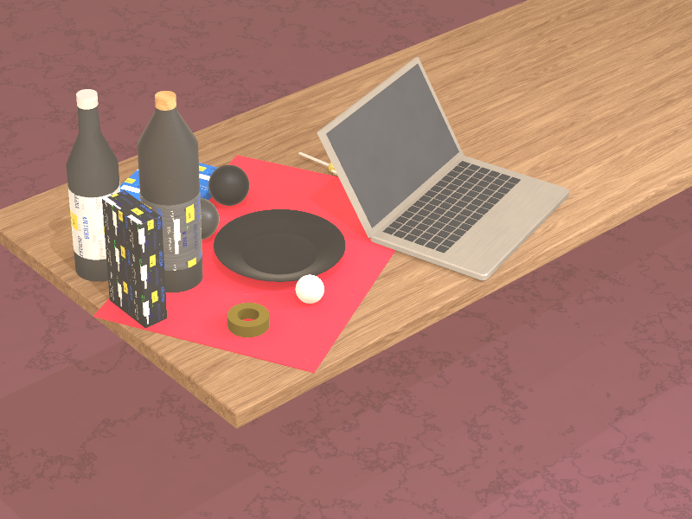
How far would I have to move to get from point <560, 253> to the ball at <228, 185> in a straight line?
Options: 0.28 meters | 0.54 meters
0.54 meters
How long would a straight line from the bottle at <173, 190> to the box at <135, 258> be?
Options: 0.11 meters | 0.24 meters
0.11 meters
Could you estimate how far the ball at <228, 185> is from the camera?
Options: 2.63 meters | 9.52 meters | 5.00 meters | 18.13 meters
2.63 meters
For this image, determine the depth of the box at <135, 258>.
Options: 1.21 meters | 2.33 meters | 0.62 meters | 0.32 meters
2.33 meters
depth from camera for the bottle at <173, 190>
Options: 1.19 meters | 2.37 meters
2.37 meters
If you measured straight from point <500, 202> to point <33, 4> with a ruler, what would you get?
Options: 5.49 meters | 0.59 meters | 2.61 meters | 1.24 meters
2.61 meters
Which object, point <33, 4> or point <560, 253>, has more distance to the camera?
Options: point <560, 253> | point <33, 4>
point <33, 4>
